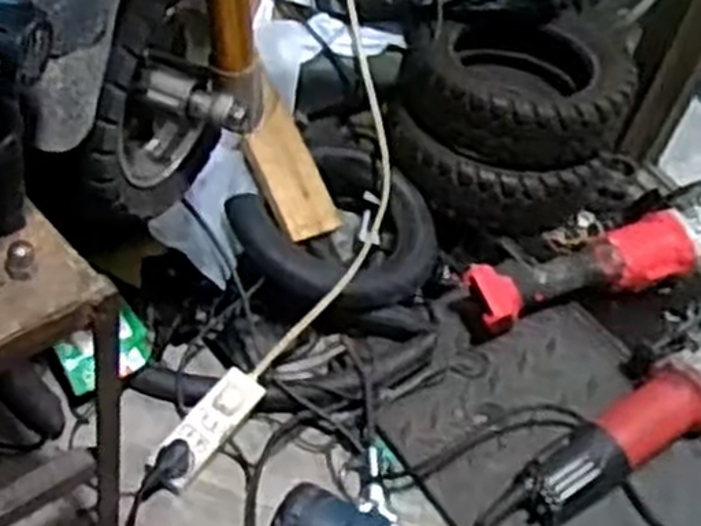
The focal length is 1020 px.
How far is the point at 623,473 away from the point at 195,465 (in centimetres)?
40.7

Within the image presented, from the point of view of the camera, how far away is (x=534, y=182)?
1234mm

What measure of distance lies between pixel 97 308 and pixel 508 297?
56.0 centimetres

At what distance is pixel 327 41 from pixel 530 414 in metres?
0.499

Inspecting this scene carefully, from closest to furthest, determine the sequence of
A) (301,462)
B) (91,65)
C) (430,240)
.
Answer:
(91,65), (301,462), (430,240)

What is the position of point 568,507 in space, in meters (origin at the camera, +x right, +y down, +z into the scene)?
(0.202, 0.233, 1.047)

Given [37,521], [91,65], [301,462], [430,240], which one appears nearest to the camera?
[91,65]

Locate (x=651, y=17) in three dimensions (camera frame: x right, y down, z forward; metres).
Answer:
(0.350, -0.295, 1.310)

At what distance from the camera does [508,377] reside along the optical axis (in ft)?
3.774

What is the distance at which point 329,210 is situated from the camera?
3.966 ft

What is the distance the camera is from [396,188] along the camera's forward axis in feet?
4.073

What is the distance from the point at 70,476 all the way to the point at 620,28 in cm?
90.6

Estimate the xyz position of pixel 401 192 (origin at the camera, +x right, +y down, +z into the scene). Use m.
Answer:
(0.056, -0.083, 1.231)

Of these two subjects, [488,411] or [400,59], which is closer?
[488,411]

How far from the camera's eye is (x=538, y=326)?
3.915 feet

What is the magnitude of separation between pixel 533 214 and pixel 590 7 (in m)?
0.285

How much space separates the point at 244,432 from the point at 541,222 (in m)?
0.451

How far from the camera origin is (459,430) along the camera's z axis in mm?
1110

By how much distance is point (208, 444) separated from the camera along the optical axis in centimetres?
103.4

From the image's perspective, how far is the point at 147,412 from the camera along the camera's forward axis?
3.529 ft

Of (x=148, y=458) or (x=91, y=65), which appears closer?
(x=91, y=65)

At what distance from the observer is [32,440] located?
100.7 centimetres
